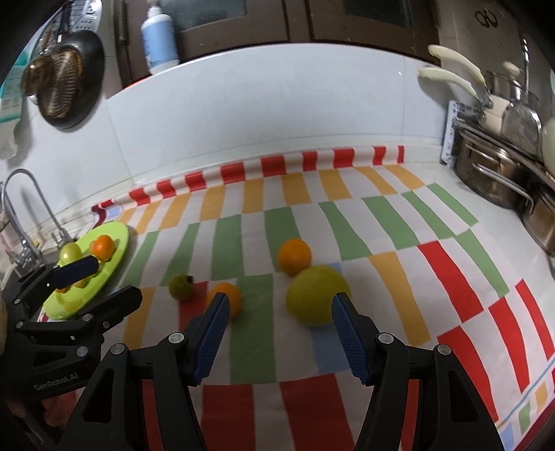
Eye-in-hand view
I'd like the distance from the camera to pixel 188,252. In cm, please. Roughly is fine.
26

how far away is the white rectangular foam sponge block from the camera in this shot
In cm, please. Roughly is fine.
Not in frame.

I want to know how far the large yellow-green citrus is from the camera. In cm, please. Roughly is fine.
15

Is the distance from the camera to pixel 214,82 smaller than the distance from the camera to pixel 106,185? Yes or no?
Yes.

